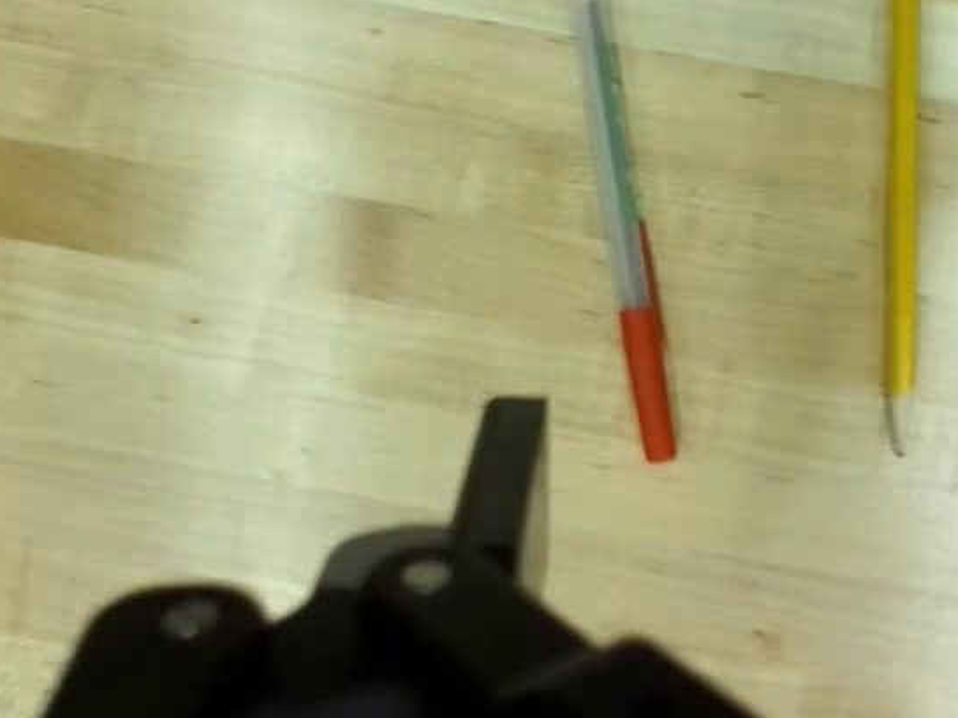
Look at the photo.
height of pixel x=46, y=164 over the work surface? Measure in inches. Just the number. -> 0.0
